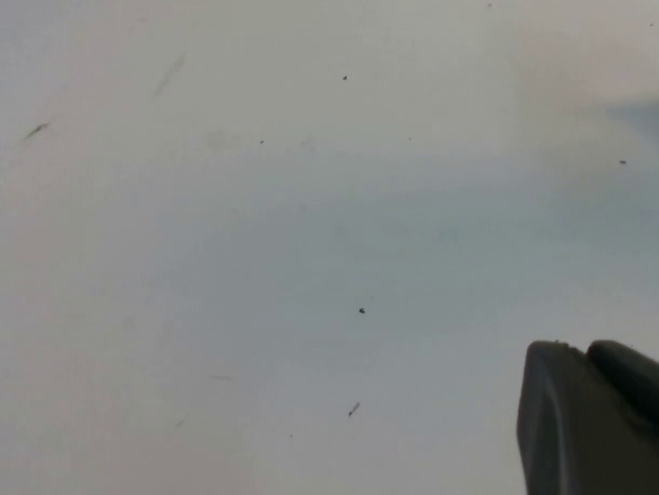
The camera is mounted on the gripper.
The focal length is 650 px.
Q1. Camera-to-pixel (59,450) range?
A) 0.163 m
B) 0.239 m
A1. B

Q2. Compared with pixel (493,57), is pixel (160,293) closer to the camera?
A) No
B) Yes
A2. B

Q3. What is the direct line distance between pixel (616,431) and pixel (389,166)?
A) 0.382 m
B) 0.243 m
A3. B

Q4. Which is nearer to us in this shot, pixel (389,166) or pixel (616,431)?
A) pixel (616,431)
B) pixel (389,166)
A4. A

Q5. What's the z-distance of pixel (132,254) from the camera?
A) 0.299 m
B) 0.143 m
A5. A

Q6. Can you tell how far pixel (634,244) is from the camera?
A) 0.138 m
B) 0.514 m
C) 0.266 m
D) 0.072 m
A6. C

